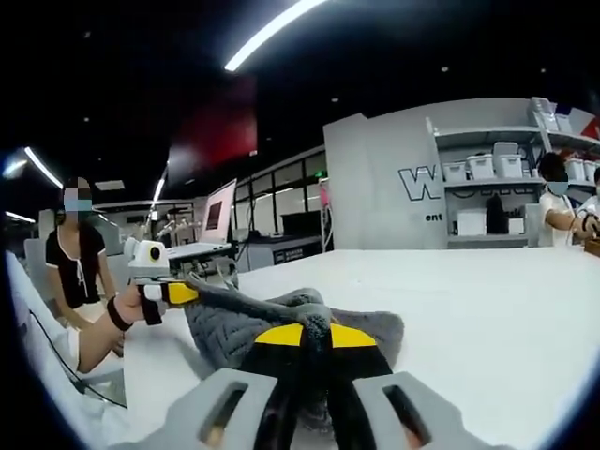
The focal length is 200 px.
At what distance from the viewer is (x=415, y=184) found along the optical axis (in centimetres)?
245.1

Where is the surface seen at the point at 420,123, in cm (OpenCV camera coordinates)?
(157.4, -160.4, 221.1)

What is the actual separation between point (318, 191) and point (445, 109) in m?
2.913

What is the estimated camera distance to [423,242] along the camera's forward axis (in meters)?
1.056

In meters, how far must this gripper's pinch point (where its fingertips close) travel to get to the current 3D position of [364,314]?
0.181

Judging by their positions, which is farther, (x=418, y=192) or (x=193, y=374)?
(x=418, y=192)

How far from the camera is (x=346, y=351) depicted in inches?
3.06

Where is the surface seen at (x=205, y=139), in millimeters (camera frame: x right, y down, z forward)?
(-427, -387, 656)

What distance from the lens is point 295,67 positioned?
165.0cm

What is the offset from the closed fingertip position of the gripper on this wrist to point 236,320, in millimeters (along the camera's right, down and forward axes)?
(-83, 27, 41)

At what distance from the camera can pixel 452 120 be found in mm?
1889

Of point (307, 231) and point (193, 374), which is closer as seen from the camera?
point (193, 374)

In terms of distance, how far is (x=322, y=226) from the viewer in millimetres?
2981

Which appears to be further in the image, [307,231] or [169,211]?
[169,211]

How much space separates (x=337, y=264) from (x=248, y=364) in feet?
2.570

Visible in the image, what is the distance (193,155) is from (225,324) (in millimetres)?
797

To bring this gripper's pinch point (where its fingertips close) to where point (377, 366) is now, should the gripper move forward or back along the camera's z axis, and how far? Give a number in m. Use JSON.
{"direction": "back", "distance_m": 0.064}

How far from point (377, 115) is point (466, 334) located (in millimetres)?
3257

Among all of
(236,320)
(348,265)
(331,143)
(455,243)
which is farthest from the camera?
(331,143)

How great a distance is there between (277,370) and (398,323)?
231 mm

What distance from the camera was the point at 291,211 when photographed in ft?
14.918

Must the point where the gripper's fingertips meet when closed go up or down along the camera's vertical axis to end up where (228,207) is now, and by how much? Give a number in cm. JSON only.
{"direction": "up", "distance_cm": 15.4}

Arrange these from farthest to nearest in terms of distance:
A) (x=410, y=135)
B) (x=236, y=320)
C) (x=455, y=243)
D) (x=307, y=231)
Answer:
(x=307, y=231) → (x=410, y=135) → (x=455, y=243) → (x=236, y=320)

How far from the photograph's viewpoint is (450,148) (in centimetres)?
190.2

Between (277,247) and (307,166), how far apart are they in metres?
2.445

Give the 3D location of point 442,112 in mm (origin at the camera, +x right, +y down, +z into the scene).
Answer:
(1876, -1745, 1950)

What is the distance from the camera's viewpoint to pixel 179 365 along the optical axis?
0.609ft
